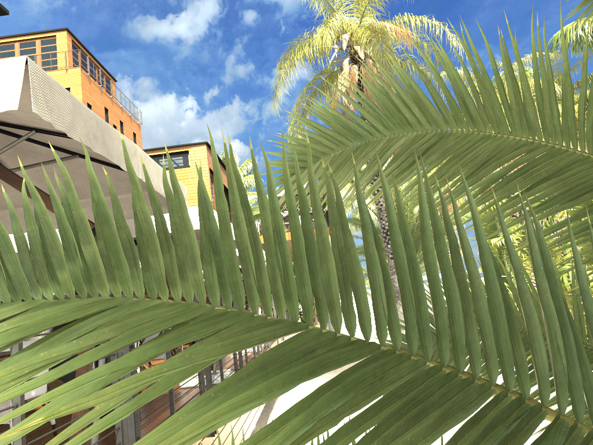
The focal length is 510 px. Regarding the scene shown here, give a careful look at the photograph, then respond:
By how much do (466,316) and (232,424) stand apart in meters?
5.11

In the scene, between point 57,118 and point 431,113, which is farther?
point 57,118

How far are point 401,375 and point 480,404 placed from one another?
8 centimetres

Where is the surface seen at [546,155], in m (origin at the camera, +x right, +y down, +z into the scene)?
(0.60, -0.14, 1.24)

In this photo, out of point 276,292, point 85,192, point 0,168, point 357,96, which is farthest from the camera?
point 85,192

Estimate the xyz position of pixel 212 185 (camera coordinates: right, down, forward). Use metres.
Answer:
(-3.42, -1.12, 20.86)

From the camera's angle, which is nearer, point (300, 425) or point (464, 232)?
point (300, 425)

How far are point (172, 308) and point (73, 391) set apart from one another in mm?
143

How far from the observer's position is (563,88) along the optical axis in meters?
1.24

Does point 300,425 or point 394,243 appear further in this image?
point 394,243

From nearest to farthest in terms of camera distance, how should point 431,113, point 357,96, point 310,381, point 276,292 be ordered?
point 276,292 < point 431,113 < point 357,96 < point 310,381

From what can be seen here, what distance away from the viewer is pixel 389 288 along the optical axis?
0.64m

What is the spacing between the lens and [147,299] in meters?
0.68

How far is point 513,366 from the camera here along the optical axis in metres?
0.55

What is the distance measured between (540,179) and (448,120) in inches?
14.1

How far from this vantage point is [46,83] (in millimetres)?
2040

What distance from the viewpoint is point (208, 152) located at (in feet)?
65.5

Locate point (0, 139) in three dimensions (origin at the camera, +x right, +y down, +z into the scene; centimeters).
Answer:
(-200, -50, 347)

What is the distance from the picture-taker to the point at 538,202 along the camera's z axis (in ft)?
34.6

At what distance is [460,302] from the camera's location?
1.96ft

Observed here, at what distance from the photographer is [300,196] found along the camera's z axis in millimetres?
732

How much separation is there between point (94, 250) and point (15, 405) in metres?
1.30

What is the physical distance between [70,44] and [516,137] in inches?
1366
